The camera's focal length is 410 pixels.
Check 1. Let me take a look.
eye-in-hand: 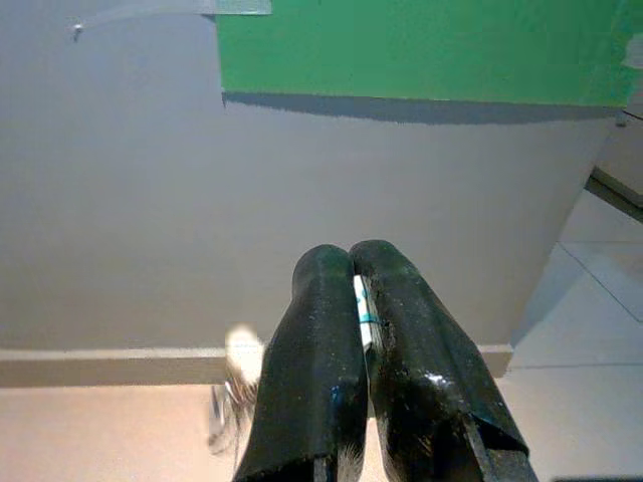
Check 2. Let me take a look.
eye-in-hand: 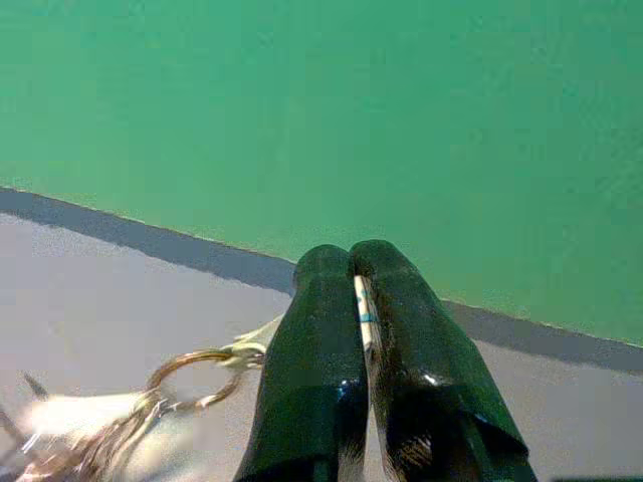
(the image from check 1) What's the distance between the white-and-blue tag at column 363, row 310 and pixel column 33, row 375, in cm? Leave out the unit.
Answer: 106.5
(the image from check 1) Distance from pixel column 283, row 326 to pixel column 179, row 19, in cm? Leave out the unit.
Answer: 56.6
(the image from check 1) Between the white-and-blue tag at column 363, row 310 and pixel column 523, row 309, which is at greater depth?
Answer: pixel column 523, row 309
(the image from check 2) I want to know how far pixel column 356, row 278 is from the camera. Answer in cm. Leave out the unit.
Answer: 8.6
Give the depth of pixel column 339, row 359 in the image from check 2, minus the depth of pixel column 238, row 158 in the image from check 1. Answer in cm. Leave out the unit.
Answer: -57.0
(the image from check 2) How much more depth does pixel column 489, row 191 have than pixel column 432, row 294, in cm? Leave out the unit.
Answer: 8.5
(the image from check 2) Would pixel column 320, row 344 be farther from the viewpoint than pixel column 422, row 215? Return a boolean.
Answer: False
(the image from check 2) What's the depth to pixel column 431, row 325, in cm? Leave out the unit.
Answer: 6.6
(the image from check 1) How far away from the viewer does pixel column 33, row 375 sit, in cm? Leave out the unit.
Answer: 88.3
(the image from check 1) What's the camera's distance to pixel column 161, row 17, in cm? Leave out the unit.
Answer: 51.7
